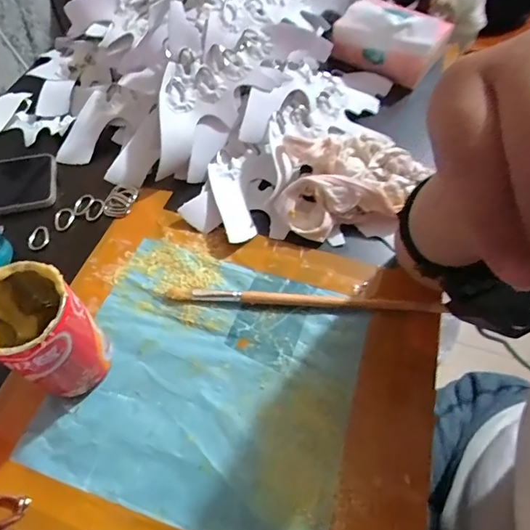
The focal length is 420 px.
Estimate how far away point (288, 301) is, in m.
0.383
